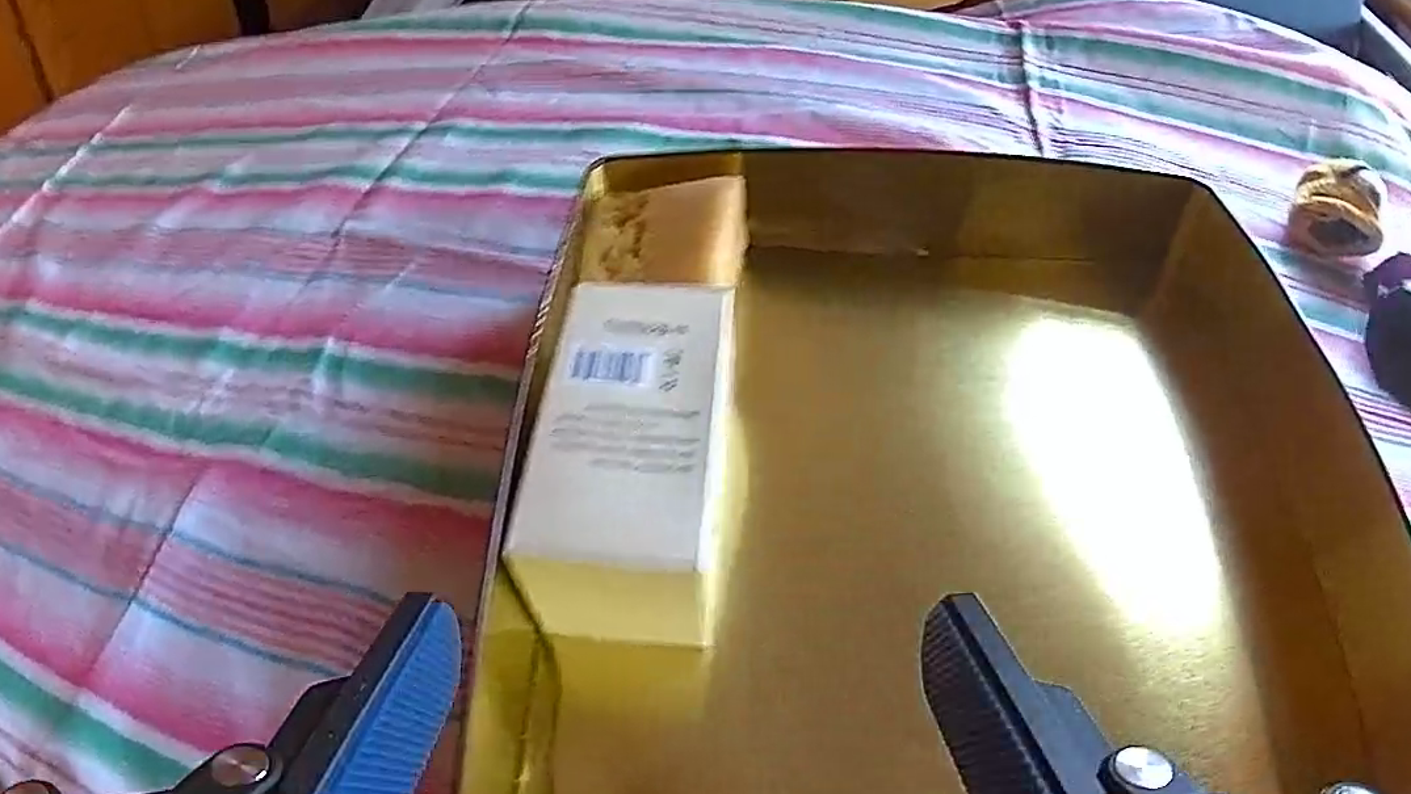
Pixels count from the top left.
How far does the white box at (614,525) extend at its longest, in m? Roughly is fine. Just the number. 0.11
Can you see whether the white box at (614,525) or the striped cloth at (169,389) is farther from the camera? striped cloth
Would the white box at (614,525) make it through a 0.08 m-wide passage? yes
